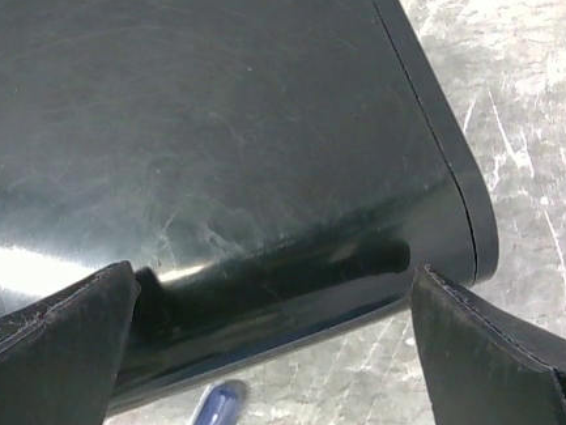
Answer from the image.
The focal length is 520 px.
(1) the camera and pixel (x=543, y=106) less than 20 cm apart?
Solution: no
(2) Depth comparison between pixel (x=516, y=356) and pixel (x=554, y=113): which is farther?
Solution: Pixel (x=554, y=113), I'd say.
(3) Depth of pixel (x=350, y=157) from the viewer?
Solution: It's 15.5 cm away.
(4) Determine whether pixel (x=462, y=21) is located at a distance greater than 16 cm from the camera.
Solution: yes
